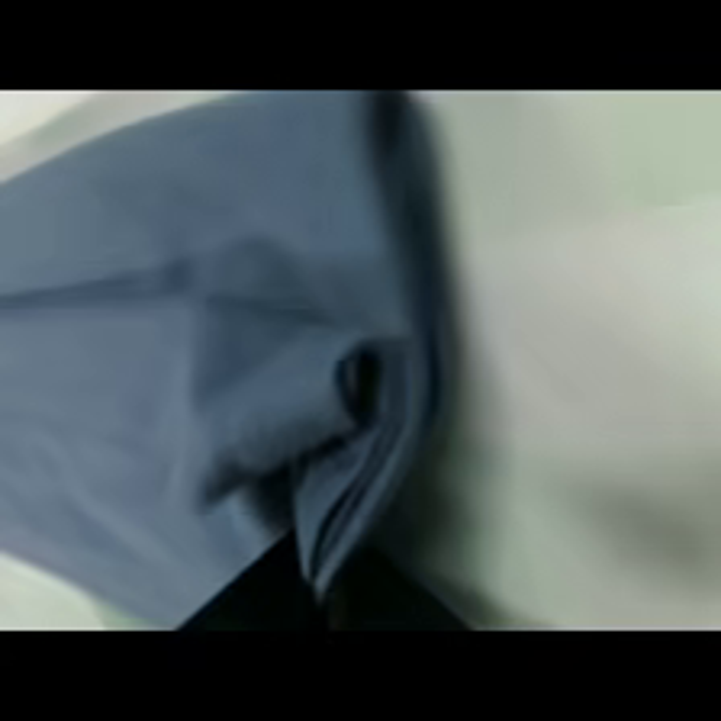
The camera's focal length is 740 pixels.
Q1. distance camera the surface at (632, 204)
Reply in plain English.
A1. In camera coordinates, the surface at (632, 204) has a depth of 115 mm.

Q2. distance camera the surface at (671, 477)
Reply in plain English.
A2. In camera coordinates, the surface at (671, 477) has a depth of 133 mm.

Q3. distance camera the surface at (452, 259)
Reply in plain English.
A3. In camera coordinates, the surface at (452, 259) has a depth of 145 mm.

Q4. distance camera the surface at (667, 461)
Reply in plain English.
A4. In camera coordinates, the surface at (667, 461) has a depth of 132 mm.

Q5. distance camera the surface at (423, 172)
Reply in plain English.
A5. In camera coordinates, the surface at (423, 172) has a depth of 140 mm.

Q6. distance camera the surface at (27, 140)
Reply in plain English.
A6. In camera coordinates, the surface at (27, 140) has a depth of 226 mm.

